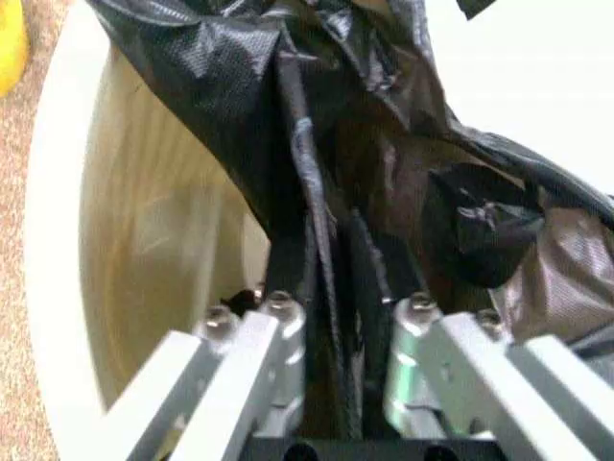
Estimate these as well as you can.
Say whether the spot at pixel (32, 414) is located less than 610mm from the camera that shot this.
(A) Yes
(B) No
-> A
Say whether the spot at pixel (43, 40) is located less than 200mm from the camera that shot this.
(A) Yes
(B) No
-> B
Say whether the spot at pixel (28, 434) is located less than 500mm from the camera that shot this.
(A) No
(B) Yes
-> B
